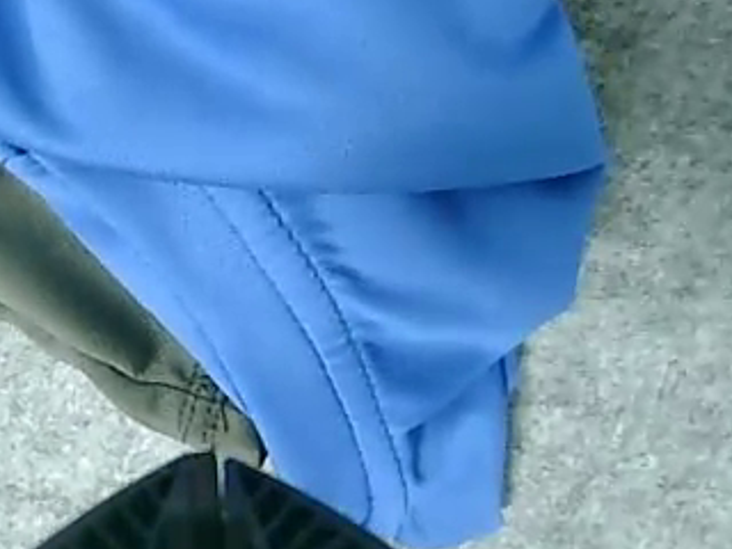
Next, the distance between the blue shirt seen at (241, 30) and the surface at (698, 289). Close to 12.4 centimetres.
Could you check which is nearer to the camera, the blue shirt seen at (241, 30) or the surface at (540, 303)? The blue shirt seen at (241, 30).
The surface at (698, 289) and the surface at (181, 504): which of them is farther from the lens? The surface at (698, 289), it's more distant.
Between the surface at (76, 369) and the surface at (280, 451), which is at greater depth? The surface at (76, 369) lies farther out.
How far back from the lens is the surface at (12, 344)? It's roughly 24.1 centimetres from the lens.
